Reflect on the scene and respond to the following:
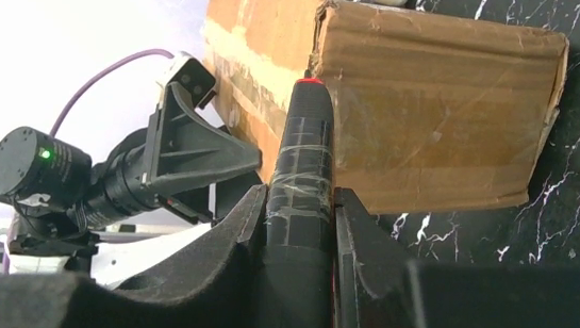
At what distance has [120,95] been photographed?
790 millimetres

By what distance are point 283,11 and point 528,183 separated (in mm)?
231

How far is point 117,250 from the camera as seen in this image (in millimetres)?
569

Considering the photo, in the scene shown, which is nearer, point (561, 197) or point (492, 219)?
point (561, 197)

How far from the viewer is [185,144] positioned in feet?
1.195

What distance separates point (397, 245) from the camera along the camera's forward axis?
3.64 inches

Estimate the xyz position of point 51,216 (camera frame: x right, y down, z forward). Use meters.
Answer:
(-0.204, 0.045, 0.415)

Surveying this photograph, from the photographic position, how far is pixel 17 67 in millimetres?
724

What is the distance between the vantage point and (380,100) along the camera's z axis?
26.6 centimetres

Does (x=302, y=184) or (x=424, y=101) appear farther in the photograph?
(x=424, y=101)

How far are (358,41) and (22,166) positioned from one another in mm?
265

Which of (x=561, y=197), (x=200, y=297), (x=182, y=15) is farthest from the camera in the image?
(x=182, y=15)

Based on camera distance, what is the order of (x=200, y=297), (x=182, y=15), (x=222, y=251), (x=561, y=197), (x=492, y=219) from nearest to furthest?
(x=200, y=297) < (x=222, y=251) < (x=561, y=197) < (x=492, y=219) < (x=182, y=15)

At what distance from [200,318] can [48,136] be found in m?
0.353

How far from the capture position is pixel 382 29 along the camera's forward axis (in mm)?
249

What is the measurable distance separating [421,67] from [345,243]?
0.195m

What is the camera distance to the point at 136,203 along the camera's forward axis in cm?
39.3

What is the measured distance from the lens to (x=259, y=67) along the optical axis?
1.084 ft

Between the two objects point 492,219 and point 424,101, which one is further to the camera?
point 492,219

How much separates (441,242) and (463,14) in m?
0.229

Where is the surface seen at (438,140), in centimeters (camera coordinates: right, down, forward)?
(9.9, -1.6, 29.8)

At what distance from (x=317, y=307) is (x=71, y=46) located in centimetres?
74.6

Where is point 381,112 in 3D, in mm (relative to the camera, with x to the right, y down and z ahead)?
(55, -31, 270)
